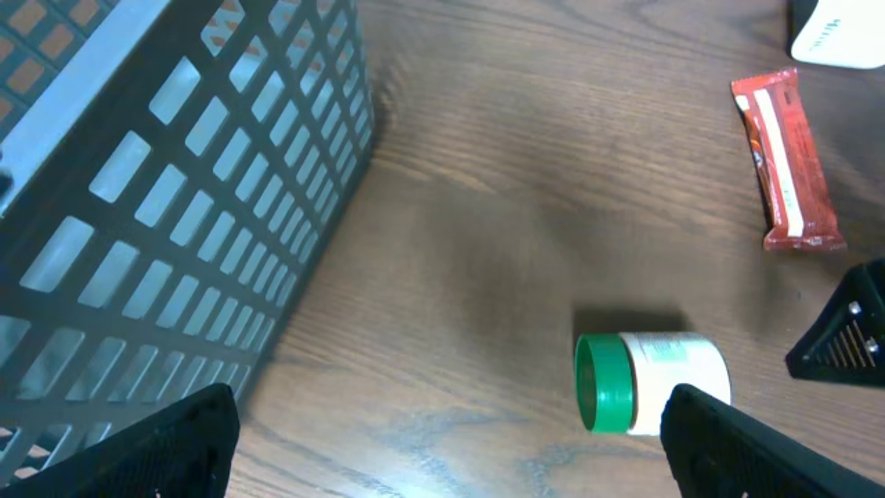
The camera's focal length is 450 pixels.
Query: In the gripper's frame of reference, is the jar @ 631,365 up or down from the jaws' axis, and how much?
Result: Down 0.112 m.
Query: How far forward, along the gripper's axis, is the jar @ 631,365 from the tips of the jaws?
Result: 0.144 m.
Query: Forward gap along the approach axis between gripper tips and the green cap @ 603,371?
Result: 0.144 m.
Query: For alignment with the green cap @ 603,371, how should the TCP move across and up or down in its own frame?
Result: Right 0.097 m, then down 0.116 m.
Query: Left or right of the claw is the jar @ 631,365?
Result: Right.
